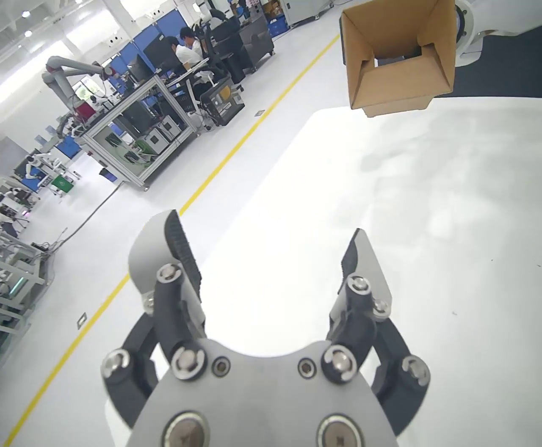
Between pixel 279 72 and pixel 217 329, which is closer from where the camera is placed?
pixel 217 329

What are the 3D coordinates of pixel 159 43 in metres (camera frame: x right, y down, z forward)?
(-1.254, -2.179, 2.261)

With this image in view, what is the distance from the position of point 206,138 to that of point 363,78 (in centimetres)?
296.4

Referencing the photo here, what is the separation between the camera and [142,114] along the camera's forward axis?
9.851 ft

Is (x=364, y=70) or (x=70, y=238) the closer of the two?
(x=364, y=70)

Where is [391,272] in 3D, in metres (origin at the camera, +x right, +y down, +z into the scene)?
(0.200, 0.074, 0.312)

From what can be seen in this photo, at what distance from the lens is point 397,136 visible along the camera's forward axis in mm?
459

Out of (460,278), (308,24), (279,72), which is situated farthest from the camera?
(308,24)

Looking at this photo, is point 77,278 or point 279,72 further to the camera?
point 279,72

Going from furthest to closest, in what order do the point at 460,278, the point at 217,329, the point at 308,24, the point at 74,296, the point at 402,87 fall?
the point at 308,24 → the point at 74,296 → the point at 217,329 → the point at 460,278 → the point at 402,87

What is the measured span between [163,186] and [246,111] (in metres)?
1.482

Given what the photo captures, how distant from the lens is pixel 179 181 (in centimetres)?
238.3

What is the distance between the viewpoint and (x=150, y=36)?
5206 mm

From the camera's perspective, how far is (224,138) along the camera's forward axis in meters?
2.534

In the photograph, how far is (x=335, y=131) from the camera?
1.871 ft

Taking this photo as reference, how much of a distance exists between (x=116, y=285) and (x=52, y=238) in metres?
3.222

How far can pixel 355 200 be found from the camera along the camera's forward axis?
41.6 centimetres

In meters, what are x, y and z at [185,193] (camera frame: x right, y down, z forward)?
(-0.847, -0.343, 2.161)

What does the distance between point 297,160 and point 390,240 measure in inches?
13.27

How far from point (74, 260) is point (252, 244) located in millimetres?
3234

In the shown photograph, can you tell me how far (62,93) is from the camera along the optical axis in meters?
2.204

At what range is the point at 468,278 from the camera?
10.19 inches

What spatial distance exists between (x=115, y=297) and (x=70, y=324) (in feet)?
2.100
